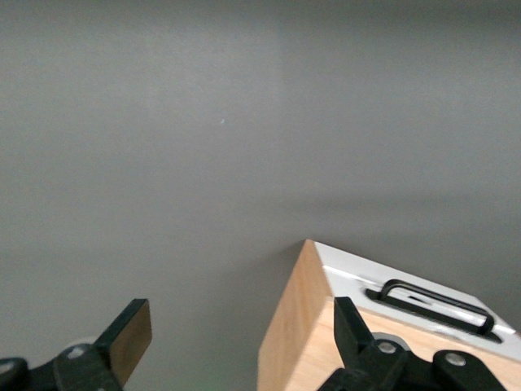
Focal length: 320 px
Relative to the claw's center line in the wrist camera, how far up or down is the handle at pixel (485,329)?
14.4 centimeters down

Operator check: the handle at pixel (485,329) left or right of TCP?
right

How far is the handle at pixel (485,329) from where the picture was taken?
43.9 centimeters

